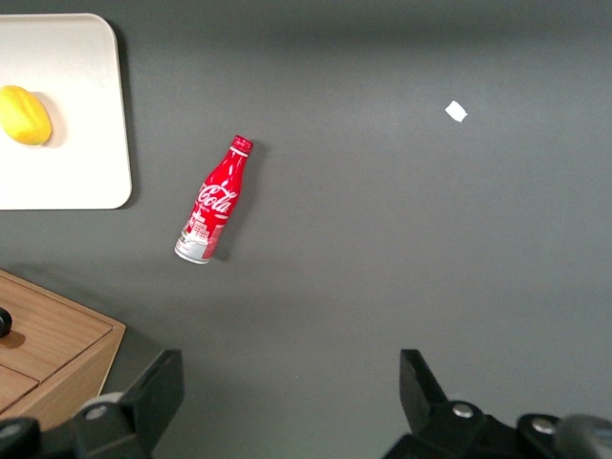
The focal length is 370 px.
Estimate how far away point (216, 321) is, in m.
0.58
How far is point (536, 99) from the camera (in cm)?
51.4
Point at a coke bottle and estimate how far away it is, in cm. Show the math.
Position in the image: (220, 191)
Edges: (188, 260), (244, 139)
Size in pixels = sqrt((244 - 188)^2 + (260 - 139)^2) = 133 px
Physical size ≈ 18.7 cm
Depth = focal length * physical size / size in pixels = 370 * 18.7 / 133 = 52.0 cm
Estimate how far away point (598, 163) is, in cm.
52.8
